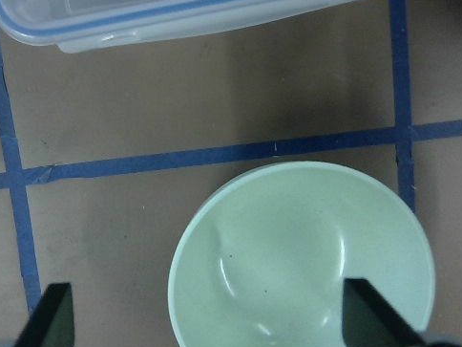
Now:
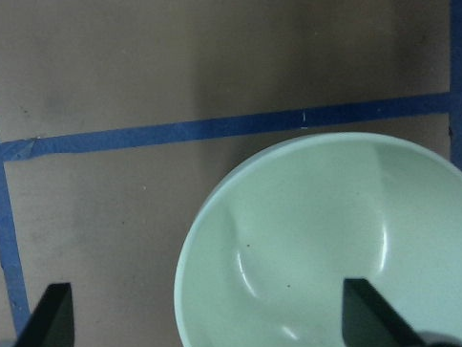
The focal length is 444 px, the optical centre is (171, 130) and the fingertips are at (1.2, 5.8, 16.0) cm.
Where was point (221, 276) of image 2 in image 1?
[208, 282]
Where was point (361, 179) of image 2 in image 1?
[322, 200]
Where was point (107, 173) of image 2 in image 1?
[112, 194]
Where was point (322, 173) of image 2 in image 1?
[290, 194]
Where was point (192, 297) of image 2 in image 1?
[183, 299]
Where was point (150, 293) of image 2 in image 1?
[148, 298]
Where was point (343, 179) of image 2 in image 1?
[308, 199]
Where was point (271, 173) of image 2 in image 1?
[248, 193]
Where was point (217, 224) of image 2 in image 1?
[204, 236]
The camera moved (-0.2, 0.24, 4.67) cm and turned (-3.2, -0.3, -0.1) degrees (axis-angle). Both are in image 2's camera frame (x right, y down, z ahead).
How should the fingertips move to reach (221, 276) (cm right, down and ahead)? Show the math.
Match in image 1: (208, 282)
Lens distortion: small
Without the rotation = (208, 282) rotated by (3.2, 0.3, 0.1) degrees = (209, 255)
Disparity in y = 255 - 276 = -21 px
Pixels from centre = 255 - 130 = 125 px
Depth = (focal length * move down - pixels from centre * move ahead) / disparity = (444 * 0.24 - 125 * 4.67) / (-21) = (106.56 - 583.75) / (-21) = -477.19 / (-21) = 22.7 cm
Right of the camera = (x - centre x) * depth / focal length = (221 - 171) * 22.7 / 444 = 2.6 cm
Down from the camera = (y - centre y) * depth / focal length = (276 - 130) * 22.7 / 444 = 7.5 cm
Offset = (right, down, depth) - fingertips = (2.6, 7.5, 22.7) - (1.2, 5.8, 16.0) = (1.4, 1.7, 6.7) cm
Between the fingers? no
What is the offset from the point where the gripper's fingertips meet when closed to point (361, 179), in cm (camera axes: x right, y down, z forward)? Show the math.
Match in image 1: (322, 200)
Lens distortion: small
Without the rotation = (322, 200) rotated by (3.2, 0.3, 0.1) degrees = (323, 175)
Disparity in x = 323 - 361 = -38 px
Pixels from centre = 323 - 171 = 152 px
Depth = (focal length * move right - pixels from centre * move ahead) / disparity = (444 * (-0.2) - 152 * 4.67) / (-38) = (-88.8 - 709.84) / (-38) = -798.64 / (-38) = 21.0 cm
Right of the camera = (x - centre x) * depth / focal length = (361 - 171) * 21.0 / 444 = 9.0 cm
Down from the camera = (y - centre y) * depth / focal length = (179 - 130) * 21.0 / 444 = 2.3 cm
Offset = (right, down, depth) - fingertips = (9.0, 2.3, 21.0) - (1.2, 5.8, 16.0) = (7.8, -3.5, 5.0) cm
Between the fingers? no
